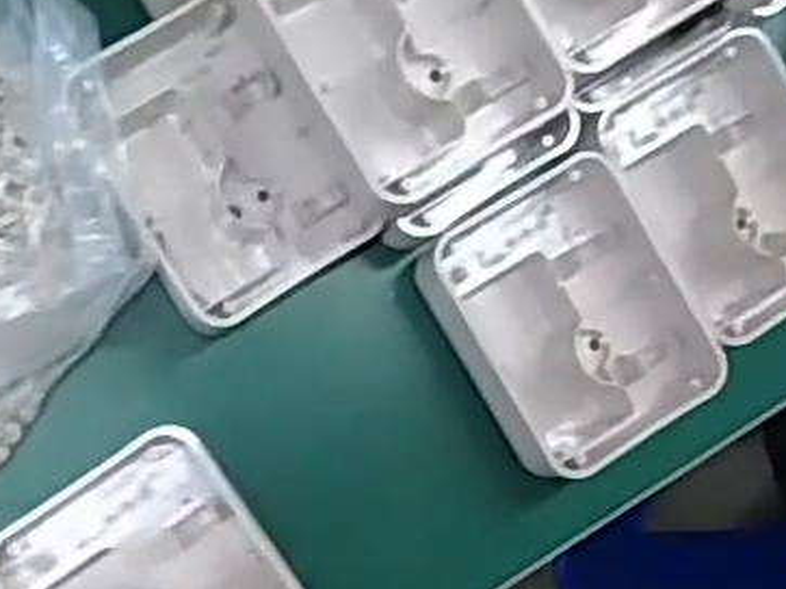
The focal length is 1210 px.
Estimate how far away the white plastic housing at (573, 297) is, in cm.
57.2
